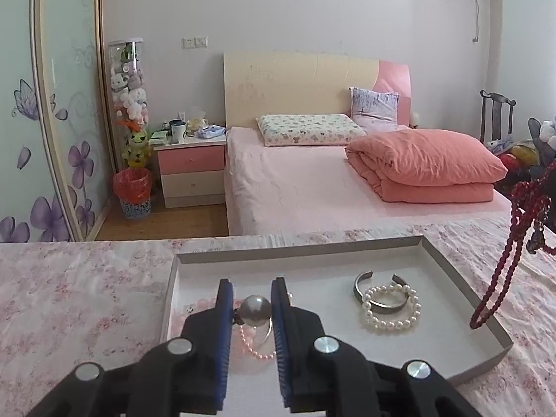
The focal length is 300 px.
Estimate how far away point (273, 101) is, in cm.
206.2
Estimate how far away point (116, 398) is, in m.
0.063
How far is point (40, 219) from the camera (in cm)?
116.8
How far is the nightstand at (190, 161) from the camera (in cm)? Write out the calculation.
Physical size ≈ 46.1 cm
Endpoints: (188, 137), (194, 205)
Size in pixels = sqrt((194 - 188)^2 + (205 - 137)^2) = 68 px
Depth = focal length * physical size / size in pixels = 300 * 46.1 / 68 = 203.4 cm
